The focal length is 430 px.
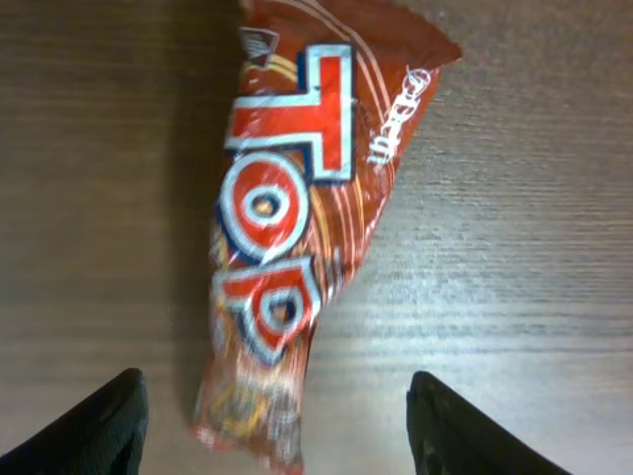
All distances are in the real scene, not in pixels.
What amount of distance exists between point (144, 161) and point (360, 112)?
0.216ft

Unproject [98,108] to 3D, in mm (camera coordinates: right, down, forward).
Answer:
(-61, -36, 114)

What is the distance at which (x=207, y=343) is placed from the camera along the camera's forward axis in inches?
6.26

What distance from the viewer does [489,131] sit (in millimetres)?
146

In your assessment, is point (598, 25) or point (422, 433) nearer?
point (422, 433)

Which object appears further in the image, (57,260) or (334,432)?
(334,432)

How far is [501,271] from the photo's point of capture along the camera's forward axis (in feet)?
0.57

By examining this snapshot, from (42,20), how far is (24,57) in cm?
1.1

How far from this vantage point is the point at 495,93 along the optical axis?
0.14 metres

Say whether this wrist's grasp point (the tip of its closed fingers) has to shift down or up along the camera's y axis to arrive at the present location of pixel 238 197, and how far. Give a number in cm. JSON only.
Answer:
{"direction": "up", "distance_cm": 4.4}

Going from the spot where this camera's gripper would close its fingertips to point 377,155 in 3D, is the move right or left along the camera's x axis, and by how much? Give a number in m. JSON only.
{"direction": "right", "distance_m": 0.024}

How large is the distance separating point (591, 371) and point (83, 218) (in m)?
0.23

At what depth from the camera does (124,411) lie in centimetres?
7.7

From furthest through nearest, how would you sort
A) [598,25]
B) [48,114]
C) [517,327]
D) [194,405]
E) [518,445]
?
[517,327], [194,405], [598,25], [48,114], [518,445]

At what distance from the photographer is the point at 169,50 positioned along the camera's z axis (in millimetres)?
113

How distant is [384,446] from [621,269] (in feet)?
0.43

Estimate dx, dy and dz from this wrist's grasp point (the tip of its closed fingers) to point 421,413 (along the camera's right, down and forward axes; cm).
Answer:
(3.0, 0.1, -0.5)

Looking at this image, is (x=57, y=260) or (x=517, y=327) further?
(x=517, y=327)

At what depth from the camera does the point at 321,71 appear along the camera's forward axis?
0.320 ft

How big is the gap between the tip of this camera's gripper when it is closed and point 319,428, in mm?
112

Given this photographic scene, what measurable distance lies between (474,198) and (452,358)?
0.246 feet

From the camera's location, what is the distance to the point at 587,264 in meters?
0.18

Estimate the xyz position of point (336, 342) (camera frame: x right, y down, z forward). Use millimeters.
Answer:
(8, 42, 173)

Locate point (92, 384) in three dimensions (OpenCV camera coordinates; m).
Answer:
(-0.085, 0.056, 0.155)

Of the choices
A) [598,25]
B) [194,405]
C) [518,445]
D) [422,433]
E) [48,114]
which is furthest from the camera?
[194,405]

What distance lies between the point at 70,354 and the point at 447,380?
0.516 feet

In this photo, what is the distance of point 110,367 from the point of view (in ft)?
0.51
